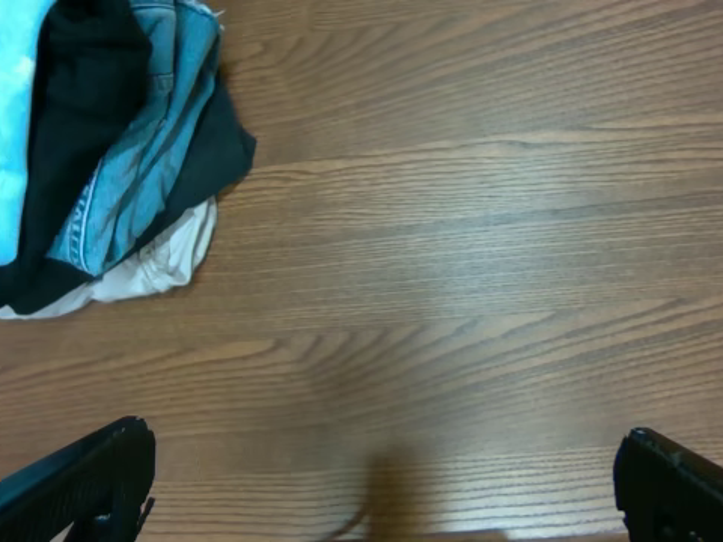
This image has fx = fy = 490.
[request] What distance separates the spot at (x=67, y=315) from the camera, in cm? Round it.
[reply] 48 cm.
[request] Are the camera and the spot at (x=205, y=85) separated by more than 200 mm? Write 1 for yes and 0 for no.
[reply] 1
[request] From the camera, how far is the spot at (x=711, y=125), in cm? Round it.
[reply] 42 cm.
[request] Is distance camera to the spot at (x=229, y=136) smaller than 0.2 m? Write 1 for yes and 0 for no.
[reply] 0
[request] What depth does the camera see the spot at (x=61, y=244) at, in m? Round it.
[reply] 0.35 m.
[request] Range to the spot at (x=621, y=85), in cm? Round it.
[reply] 43 cm.
